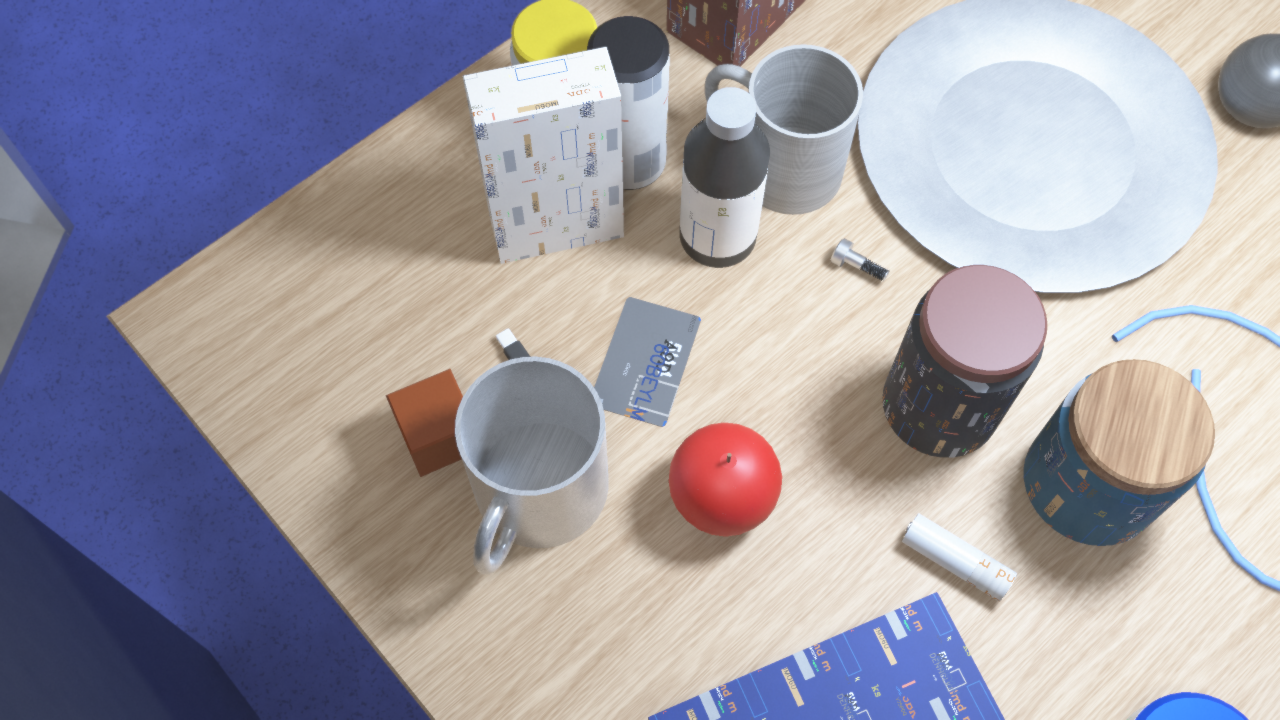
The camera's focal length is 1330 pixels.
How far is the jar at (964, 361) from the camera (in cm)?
75.3
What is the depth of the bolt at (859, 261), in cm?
92.4
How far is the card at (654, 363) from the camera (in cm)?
90.4
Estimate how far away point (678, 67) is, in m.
1.009
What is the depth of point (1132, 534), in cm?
83.0
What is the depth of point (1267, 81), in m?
0.933
